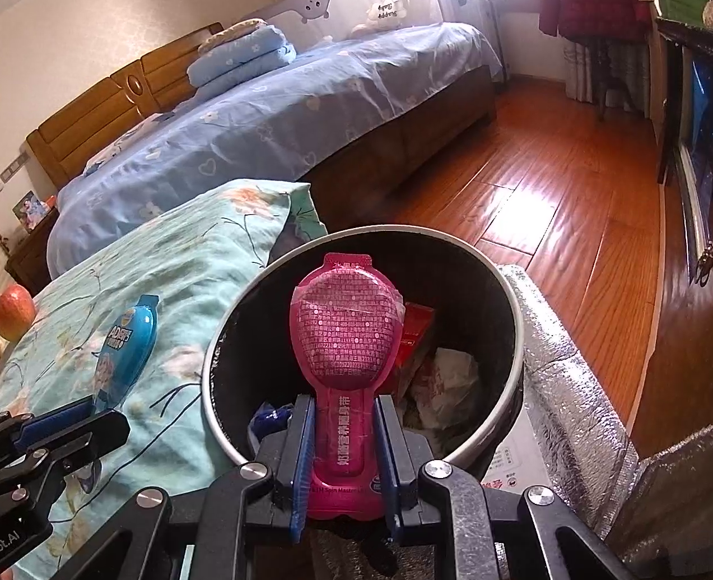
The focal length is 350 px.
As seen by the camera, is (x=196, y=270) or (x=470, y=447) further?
(x=196, y=270)

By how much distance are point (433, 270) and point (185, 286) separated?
197 mm

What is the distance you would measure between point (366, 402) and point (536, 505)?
0.070 m

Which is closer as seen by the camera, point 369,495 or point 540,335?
point 369,495

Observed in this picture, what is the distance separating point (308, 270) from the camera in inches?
10.96

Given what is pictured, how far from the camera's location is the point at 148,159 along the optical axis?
581 mm

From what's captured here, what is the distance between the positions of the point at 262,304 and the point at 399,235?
0.118 meters

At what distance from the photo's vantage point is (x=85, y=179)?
1.375 m

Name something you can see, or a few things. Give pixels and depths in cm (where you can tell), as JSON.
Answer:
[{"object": "red apple", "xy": [13, 311]}, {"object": "wooden floor", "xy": [546, 200], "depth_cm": 96.0}, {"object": "round trash bin", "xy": [512, 335], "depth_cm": 17.7}, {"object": "teal floral quilt", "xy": [177, 290], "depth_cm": 25.2}]

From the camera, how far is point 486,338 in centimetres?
23.8

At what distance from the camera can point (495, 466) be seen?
0.327m

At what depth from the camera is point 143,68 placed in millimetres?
1823

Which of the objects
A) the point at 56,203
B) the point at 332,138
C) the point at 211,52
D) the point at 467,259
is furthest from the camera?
the point at 56,203

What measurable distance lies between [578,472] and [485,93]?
156.2 cm

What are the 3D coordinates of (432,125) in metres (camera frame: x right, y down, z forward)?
(0.273, -0.592, 1.120)

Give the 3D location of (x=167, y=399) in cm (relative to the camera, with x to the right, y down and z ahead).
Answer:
(-11.4, 6.4, 17.7)

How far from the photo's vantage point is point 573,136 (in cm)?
123.3

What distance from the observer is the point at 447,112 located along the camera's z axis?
1.162 m
